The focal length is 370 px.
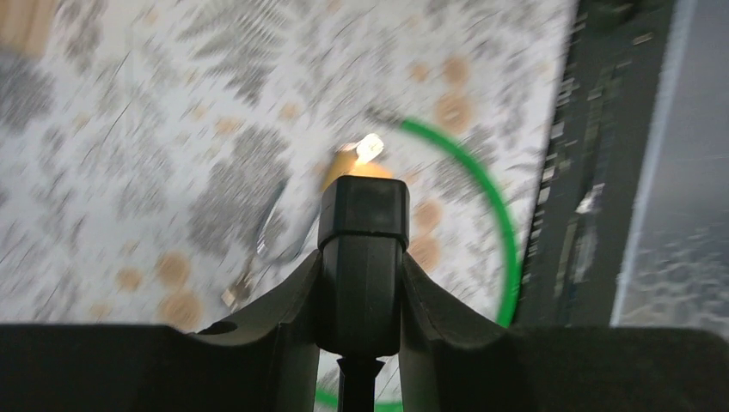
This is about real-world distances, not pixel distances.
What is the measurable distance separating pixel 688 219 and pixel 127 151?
606 millimetres

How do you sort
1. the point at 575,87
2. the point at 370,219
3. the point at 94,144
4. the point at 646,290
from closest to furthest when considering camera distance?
the point at 370,219, the point at 94,144, the point at 575,87, the point at 646,290

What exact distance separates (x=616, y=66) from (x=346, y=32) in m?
0.297

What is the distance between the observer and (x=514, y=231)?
0.396 m

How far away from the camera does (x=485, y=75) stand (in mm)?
377

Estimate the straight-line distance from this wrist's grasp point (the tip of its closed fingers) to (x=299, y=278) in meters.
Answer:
0.043

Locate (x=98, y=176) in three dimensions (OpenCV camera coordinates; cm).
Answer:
(-23.6, -3.0, 32.2)

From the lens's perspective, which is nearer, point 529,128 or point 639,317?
point 529,128

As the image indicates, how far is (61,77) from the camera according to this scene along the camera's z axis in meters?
0.311

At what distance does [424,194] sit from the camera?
37.6 centimetres

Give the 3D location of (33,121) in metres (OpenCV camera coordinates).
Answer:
(-0.282, -0.075, 0.310)

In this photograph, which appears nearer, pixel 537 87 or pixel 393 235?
pixel 393 235

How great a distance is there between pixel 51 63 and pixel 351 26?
0.852ft

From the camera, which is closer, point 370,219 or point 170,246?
point 370,219

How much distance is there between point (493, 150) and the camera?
0.385 metres

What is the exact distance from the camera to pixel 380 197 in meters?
0.104

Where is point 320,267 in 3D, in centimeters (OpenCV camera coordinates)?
(-1.5, 1.9, 12.1)

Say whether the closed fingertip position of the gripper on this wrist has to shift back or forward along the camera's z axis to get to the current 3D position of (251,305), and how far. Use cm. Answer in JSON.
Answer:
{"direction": "back", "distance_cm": 5.9}

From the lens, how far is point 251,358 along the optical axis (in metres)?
0.045

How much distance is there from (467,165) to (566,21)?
189 mm

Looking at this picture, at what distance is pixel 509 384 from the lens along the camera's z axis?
0.036 meters

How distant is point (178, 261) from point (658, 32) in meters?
0.558

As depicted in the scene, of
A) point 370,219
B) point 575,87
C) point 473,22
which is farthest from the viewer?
point 575,87

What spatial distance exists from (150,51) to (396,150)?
0.238 m

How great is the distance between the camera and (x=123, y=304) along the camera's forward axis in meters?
0.334

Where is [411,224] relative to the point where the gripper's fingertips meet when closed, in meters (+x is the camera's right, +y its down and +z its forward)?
(0.048, -0.004, 0.227)

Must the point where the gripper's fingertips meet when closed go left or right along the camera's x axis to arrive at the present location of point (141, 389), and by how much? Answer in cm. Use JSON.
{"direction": "left", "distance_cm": 1.7}
